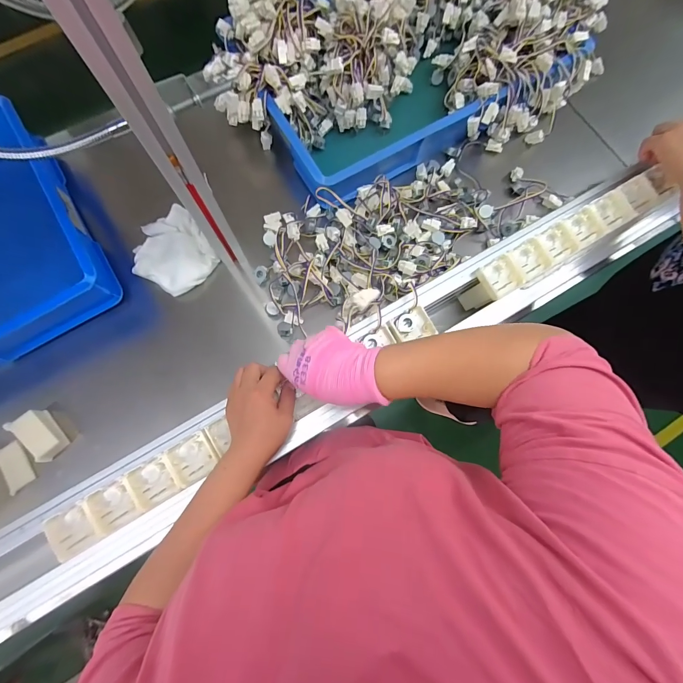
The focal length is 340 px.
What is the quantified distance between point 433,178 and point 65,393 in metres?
0.78

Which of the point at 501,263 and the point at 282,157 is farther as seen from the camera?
the point at 282,157

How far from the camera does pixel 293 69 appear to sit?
616 mm

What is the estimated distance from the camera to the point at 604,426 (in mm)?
216

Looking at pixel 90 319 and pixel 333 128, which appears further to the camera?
pixel 333 128

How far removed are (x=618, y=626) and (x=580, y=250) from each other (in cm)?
49.5

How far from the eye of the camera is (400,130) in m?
0.68

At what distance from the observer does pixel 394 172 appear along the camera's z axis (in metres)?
0.66

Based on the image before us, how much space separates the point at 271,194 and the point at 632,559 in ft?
2.59

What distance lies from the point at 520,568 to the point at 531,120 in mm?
788

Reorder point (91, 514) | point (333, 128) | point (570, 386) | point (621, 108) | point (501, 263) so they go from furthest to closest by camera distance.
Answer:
1. point (621, 108)
2. point (333, 128)
3. point (501, 263)
4. point (91, 514)
5. point (570, 386)

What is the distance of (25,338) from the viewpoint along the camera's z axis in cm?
56.3

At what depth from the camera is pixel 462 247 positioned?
0.68 m

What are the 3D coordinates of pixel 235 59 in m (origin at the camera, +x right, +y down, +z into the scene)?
(-0.181, -0.484, 0.577)

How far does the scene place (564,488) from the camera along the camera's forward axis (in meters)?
0.20

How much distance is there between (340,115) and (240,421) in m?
0.60

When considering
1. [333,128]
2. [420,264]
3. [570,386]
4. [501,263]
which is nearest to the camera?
[570,386]

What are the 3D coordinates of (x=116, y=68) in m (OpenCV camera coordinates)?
(-0.185, -0.224, 0.276)

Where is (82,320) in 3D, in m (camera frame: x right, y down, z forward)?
(-0.460, -0.037, 0.599)

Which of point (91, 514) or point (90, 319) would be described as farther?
point (90, 319)

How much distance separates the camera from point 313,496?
292 mm

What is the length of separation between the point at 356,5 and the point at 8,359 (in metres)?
0.85

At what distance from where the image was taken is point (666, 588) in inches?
5.87
